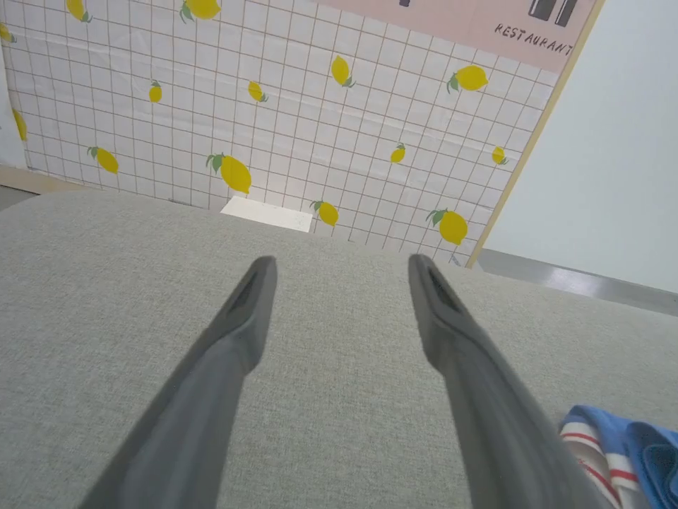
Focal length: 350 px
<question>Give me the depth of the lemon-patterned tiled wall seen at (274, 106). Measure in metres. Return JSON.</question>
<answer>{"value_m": 0.79}</answer>
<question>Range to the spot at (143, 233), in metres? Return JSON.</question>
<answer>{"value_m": 0.33}</answer>
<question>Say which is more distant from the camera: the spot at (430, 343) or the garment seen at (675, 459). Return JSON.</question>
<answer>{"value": "garment seen at (675, 459)"}</answer>
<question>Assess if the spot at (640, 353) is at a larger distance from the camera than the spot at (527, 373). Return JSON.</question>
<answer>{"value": true}</answer>
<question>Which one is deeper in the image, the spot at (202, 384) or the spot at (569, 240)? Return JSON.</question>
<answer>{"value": "spot at (569, 240)"}</answer>
